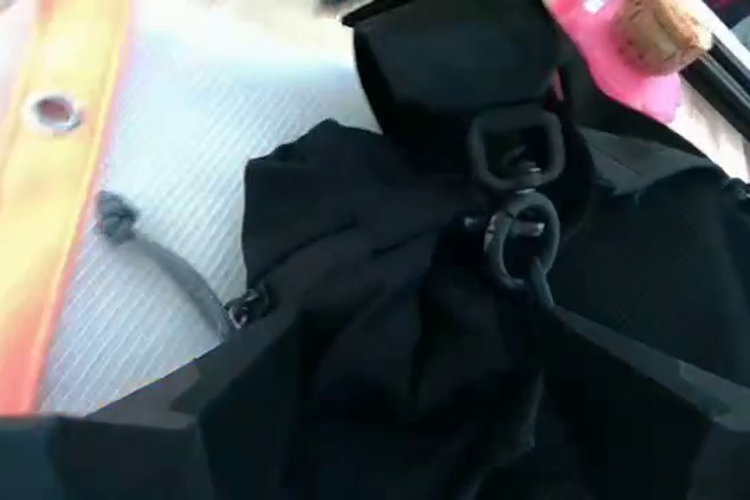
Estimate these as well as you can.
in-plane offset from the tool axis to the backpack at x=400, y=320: left 6 mm and up 1 mm
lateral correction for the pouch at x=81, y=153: left
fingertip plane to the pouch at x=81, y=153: 48 mm
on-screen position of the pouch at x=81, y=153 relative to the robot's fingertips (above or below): above
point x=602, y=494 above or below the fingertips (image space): below
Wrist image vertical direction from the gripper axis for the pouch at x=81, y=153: up
